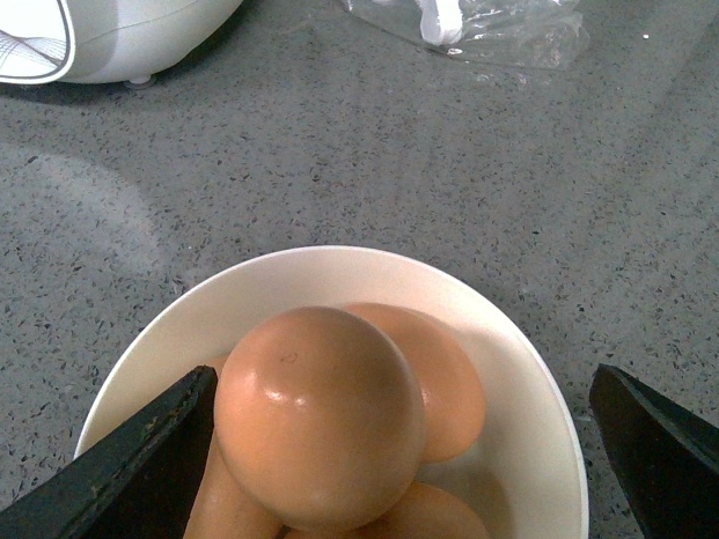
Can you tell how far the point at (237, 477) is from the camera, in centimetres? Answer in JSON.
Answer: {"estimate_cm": 8.3}
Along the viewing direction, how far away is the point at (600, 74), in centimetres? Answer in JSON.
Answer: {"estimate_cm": 30.9}
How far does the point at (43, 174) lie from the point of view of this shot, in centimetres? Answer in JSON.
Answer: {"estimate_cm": 22.6}
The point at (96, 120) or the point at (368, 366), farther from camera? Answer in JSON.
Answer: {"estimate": "point at (96, 120)"}
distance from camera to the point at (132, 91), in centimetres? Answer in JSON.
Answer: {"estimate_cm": 27.2}
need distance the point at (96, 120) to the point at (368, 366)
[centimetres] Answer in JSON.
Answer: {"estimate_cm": 24.6}
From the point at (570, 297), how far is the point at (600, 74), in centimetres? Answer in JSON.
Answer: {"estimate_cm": 19.9}
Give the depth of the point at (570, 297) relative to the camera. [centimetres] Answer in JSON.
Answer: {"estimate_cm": 19.1}
